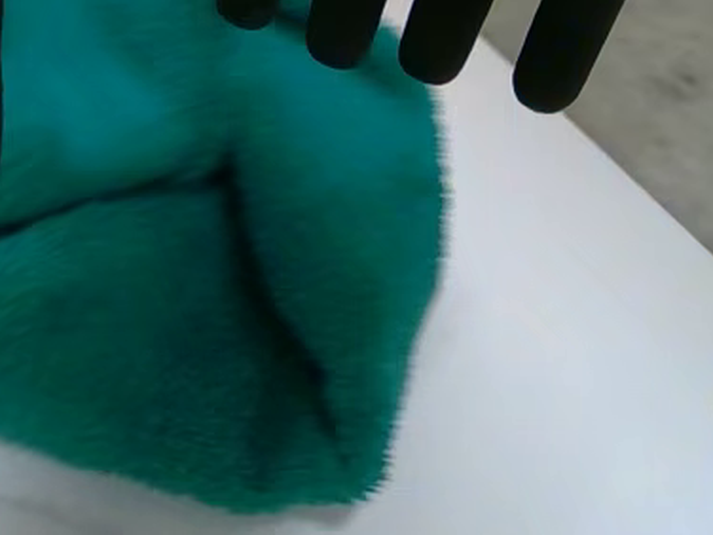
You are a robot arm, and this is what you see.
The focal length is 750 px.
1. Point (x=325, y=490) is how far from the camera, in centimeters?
21.7 cm.
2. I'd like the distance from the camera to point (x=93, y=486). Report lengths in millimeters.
187 mm.
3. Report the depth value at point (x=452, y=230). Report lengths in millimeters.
358 mm.
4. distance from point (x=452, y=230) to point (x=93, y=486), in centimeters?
21.6 cm.
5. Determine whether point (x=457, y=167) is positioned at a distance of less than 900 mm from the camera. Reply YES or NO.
YES.
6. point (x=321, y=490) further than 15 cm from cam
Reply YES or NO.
YES.
